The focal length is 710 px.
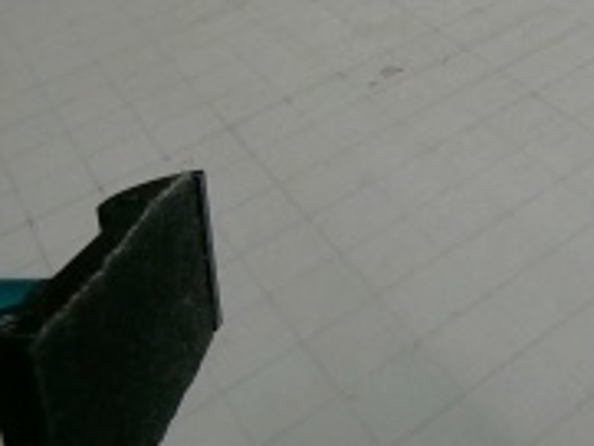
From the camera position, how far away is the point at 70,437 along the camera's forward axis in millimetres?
72

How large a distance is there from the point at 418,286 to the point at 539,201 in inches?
1.91

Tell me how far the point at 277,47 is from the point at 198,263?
209mm

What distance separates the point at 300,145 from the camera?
0.821 feet

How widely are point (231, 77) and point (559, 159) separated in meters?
0.13

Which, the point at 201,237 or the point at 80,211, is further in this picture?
the point at 80,211

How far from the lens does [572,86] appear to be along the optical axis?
0.797 ft

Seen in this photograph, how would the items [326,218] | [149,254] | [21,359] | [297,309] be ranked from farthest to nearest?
[326,218], [297,309], [149,254], [21,359]

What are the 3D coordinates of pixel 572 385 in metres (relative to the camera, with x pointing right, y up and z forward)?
(0.067, -0.040, 0.168)

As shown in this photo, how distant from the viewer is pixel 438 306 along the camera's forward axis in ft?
0.63

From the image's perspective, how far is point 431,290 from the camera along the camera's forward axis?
0.20 meters

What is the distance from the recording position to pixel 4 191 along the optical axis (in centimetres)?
26.4

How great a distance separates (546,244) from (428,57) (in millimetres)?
104

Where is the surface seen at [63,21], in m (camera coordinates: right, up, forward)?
(-0.104, 0.093, 0.343)

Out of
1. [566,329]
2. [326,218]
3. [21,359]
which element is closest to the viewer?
[21,359]

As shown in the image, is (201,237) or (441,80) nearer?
(201,237)

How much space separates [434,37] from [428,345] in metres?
0.15

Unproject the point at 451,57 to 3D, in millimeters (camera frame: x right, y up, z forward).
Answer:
(60, 65, 269)

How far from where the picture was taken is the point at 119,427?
80 millimetres

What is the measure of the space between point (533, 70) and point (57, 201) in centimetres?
17.4

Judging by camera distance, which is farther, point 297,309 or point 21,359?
point 297,309

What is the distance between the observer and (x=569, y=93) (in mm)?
242

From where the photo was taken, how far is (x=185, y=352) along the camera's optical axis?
0.10 meters
